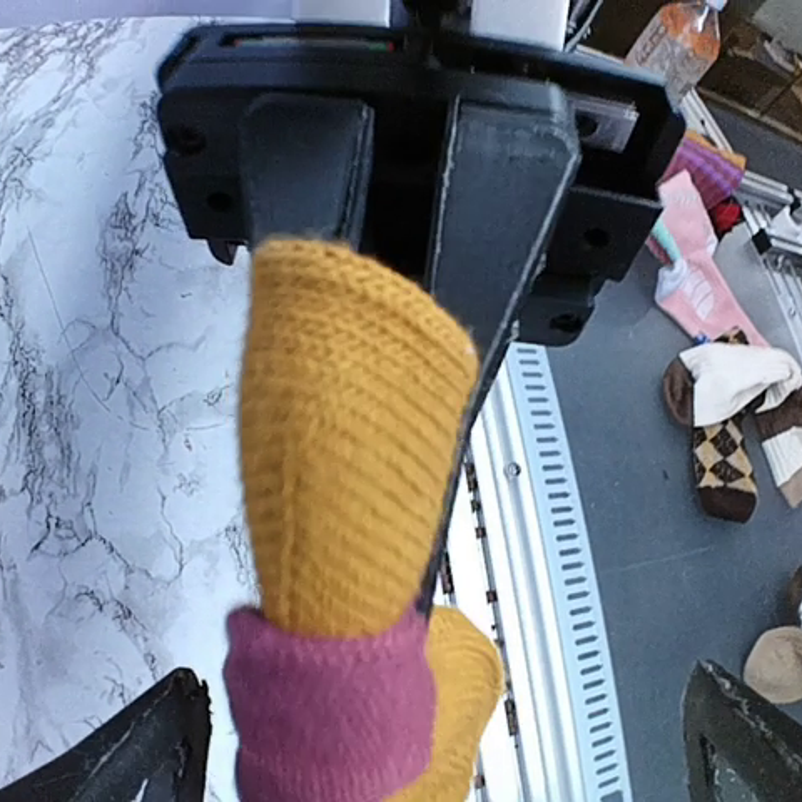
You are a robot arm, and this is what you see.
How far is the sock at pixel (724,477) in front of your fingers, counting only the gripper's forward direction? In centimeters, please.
Roughly 32.7 centimeters.
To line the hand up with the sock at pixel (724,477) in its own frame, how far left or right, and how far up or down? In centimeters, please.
You'd move 24.8 centimeters right and 15.3 centimeters down.
